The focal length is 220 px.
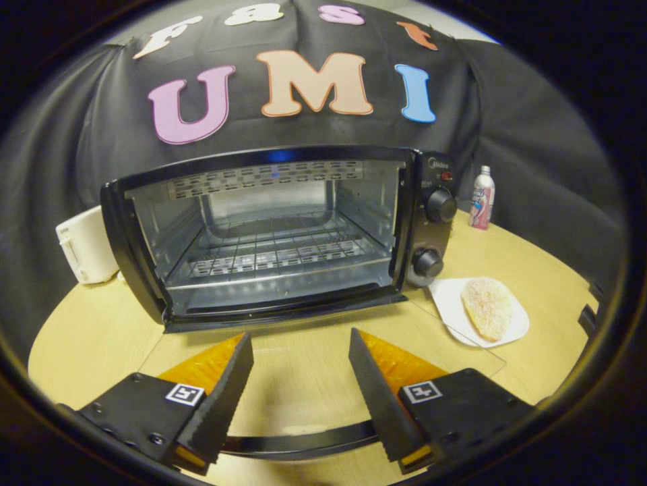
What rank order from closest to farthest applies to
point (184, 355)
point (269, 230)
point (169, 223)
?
point (184, 355) < point (169, 223) < point (269, 230)

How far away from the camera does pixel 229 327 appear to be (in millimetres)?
188

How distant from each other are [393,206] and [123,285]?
467 mm

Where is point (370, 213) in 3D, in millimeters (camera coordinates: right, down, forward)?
(59, -42, 272)

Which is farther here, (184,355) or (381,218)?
(381,218)

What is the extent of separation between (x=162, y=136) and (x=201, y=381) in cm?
73.8

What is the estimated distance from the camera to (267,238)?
0.35m

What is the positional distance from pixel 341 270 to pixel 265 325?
0.12 meters

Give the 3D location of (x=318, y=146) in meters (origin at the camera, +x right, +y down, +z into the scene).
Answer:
(-0.003, -0.086, 0.156)

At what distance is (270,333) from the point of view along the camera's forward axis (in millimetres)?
212

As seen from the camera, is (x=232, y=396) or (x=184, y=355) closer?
(x=232, y=396)

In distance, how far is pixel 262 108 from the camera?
1.666 feet

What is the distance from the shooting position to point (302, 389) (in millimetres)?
146

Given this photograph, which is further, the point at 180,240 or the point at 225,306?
the point at 180,240

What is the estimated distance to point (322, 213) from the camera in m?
0.41

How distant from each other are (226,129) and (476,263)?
72.3 cm

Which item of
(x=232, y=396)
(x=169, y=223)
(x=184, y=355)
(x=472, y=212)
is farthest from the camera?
(x=472, y=212)

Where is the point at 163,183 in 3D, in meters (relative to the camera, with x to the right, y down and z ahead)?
(-0.127, -0.057, 0.137)

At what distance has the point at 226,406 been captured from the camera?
2.57 inches

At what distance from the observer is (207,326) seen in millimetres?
183

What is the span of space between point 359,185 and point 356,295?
0.535 feet

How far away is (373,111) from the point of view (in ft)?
1.89

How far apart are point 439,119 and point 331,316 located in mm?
858
